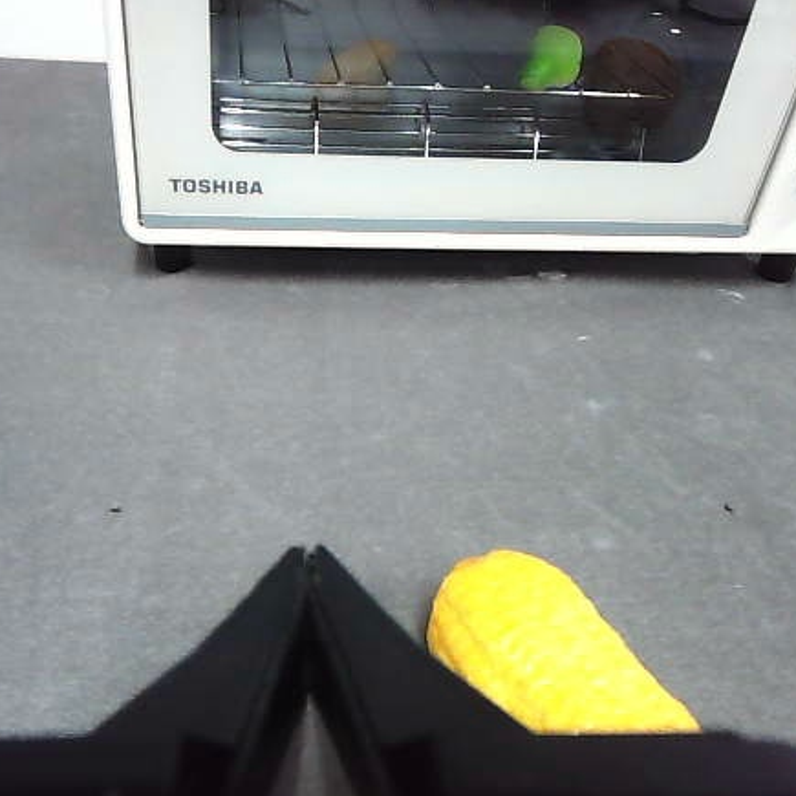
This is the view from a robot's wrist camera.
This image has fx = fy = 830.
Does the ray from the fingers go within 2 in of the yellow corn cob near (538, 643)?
No
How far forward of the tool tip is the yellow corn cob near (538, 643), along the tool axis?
Approximately 6.6 cm
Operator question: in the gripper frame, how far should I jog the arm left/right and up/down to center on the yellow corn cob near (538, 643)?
Right: 5.5 cm, down: 5.4 cm
